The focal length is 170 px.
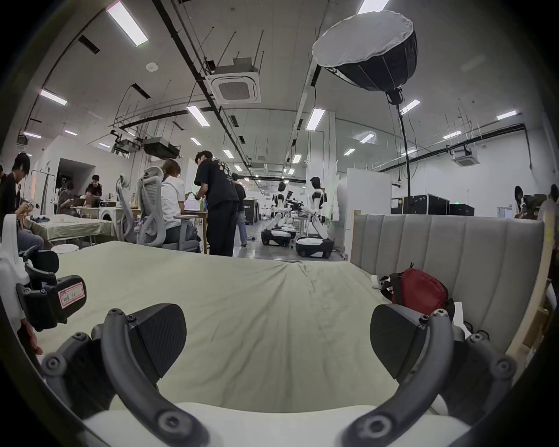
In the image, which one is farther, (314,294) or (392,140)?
(392,140)

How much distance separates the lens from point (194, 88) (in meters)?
3.48

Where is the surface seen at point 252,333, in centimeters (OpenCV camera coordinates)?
(-7.1, 28.7, 36.8)

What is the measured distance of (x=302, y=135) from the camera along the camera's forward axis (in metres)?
6.39

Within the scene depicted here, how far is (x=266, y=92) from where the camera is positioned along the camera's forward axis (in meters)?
4.50

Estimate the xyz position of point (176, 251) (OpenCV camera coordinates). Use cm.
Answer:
(-73.5, 20.2, 103.2)

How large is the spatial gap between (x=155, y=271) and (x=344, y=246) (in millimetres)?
3117

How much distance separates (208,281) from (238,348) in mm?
407

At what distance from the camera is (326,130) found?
5.78 metres

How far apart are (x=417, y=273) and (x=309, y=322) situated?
1.305 feet

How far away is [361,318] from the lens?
44.1cm

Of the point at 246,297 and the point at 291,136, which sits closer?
the point at 246,297

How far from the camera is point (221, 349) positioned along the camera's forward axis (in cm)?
29.4

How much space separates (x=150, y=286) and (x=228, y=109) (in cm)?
733.0

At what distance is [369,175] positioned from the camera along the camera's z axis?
9.560 feet

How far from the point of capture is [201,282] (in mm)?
640

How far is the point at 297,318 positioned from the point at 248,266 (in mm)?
529

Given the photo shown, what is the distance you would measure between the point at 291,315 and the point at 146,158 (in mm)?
8498

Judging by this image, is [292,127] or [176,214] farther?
[292,127]

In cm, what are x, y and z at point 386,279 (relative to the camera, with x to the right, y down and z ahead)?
(45.4, 23.7, 58.3)

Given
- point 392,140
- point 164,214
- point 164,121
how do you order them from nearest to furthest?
point 164,214 < point 164,121 < point 392,140

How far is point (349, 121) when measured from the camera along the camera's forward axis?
5.90 meters

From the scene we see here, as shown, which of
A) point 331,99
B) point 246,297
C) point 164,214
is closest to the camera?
point 246,297
